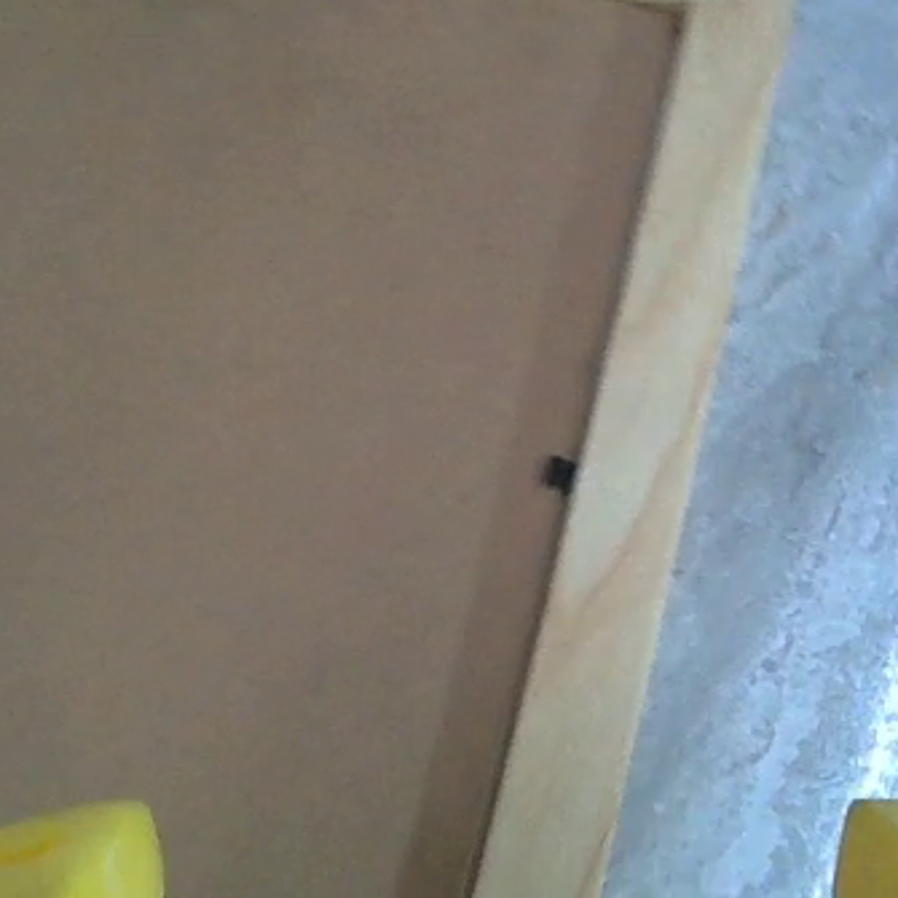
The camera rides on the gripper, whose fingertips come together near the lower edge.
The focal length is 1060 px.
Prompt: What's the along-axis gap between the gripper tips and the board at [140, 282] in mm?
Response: 84 millimeters

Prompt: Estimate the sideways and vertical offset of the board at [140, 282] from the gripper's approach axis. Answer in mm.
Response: 54 millimeters to the left; 29 millimeters up

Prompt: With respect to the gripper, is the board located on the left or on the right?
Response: left

